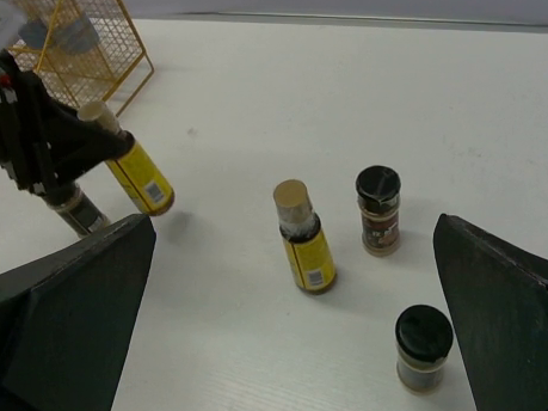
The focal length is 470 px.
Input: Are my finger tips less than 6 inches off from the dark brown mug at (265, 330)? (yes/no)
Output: Dark brown mug not visible
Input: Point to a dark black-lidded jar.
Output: (377, 210)
